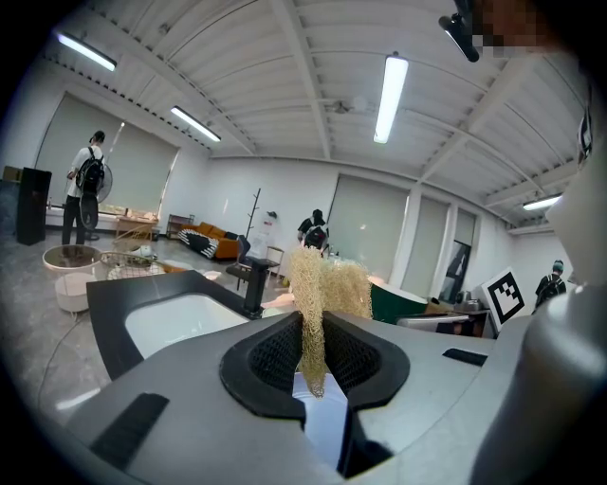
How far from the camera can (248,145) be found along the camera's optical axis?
285.9cm

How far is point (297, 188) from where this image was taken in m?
3.036

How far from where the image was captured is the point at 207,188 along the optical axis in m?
3.601

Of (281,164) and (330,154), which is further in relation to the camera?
(281,164)

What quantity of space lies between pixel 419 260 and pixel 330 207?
2157mm

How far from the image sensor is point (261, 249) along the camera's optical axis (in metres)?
2.819

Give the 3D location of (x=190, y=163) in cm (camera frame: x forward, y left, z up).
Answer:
(303.3, 327.7, 219.2)

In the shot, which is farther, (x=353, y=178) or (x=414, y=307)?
(x=353, y=178)

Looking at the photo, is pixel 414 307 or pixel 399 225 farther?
pixel 399 225

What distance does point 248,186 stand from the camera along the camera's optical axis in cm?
326.8

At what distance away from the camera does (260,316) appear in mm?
425

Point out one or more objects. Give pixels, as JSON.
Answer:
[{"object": "scrubber", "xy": [327, 284]}]

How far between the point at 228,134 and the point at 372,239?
4006 millimetres

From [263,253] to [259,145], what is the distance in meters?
2.614

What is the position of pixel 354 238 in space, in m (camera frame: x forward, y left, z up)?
(2.865, -0.944, 0.077)

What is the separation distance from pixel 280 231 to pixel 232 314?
8.839 ft

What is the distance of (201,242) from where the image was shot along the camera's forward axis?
108.09 inches

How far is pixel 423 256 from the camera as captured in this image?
2.494 meters
